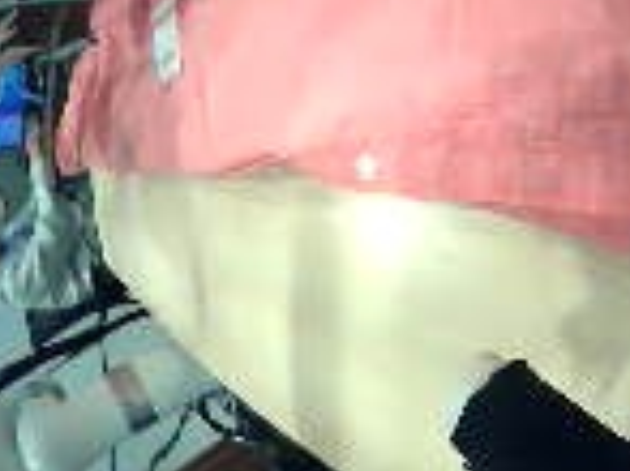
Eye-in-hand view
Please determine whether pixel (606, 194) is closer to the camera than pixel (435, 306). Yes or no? yes
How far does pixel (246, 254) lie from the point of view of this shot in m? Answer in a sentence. The depth is 0.274 metres.
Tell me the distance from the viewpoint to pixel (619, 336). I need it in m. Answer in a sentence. Its depth is about 0.093 metres.
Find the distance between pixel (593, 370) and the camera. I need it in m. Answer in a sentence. It's 0.102 metres away.
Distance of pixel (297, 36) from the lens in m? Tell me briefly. 0.179 metres or so.
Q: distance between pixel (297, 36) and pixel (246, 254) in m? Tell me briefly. Just about 0.166 metres.
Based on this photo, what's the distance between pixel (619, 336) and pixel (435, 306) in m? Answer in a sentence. That's roughly 0.094 metres.
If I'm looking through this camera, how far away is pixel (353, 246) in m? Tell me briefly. Somewhere near 0.192 metres.
